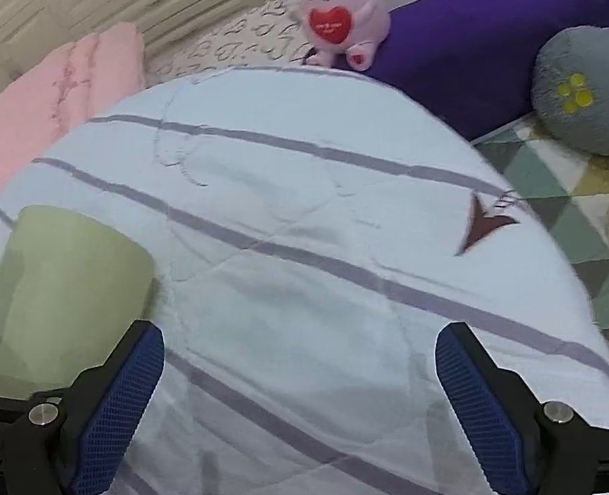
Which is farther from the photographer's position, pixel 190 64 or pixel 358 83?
pixel 190 64

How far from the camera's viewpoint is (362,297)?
0.559ft

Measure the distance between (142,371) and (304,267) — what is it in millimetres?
98

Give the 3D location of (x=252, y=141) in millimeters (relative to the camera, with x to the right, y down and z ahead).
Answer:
(-31, -63, 246)

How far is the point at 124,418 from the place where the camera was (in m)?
0.089

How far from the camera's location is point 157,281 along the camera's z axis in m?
0.218

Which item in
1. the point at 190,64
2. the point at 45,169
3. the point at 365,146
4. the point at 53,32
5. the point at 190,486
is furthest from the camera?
the point at 53,32

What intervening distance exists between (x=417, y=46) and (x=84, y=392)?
508 millimetres

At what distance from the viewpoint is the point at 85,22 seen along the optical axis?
150.0 cm

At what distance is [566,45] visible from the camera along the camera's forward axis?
0.427m

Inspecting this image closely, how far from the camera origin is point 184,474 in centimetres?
15.6

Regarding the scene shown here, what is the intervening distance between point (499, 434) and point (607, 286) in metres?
0.473

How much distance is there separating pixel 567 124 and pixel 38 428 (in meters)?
0.616

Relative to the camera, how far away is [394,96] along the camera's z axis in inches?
9.18

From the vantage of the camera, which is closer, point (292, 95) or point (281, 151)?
point (281, 151)

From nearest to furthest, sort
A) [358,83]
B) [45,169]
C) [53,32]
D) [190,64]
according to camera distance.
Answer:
[358,83], [45,169], [190,64], [53,32]

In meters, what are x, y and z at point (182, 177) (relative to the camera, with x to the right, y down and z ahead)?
(-0.076, -0.043, 0.254)

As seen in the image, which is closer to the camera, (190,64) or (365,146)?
(365,146)

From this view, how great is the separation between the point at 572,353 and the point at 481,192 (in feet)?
0.267

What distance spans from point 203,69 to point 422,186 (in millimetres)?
1206

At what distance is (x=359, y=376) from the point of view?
15.4 cm

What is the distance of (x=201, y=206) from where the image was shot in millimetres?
233

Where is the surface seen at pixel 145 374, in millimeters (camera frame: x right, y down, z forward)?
(-42, 34, 104)
